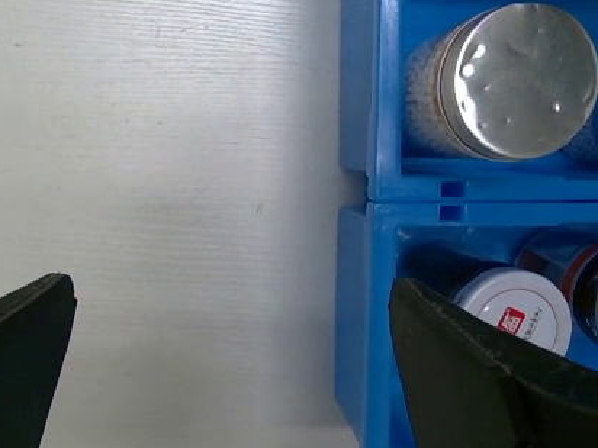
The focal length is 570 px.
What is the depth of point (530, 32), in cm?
20.5
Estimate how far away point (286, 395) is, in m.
0.376
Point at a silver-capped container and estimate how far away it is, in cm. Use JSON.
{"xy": [502, 89], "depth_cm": 20.6}
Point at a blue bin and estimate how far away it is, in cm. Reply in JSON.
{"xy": [378, 235], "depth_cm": 25.2}
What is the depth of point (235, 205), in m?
0.357
